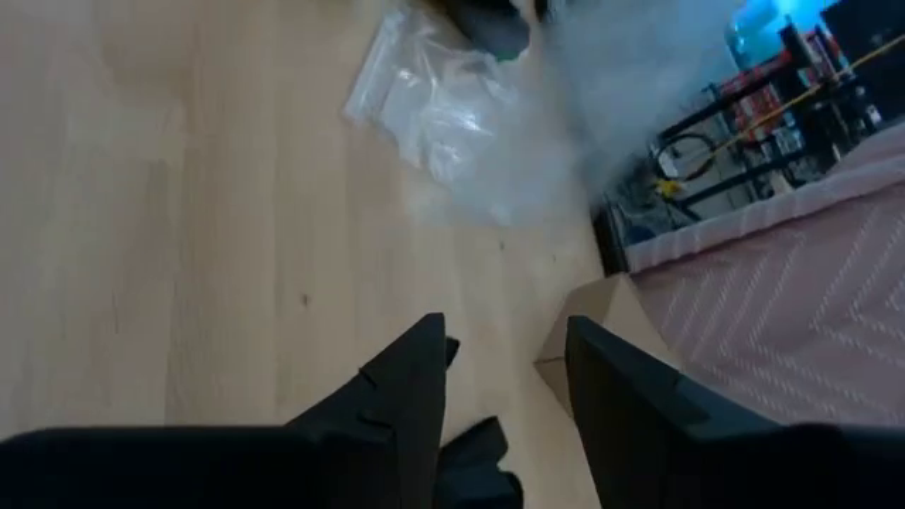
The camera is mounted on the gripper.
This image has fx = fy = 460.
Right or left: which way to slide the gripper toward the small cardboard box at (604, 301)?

right

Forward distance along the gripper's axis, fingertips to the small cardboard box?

0.227 m

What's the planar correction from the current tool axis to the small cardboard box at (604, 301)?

0.104 m right, 0.103 m down

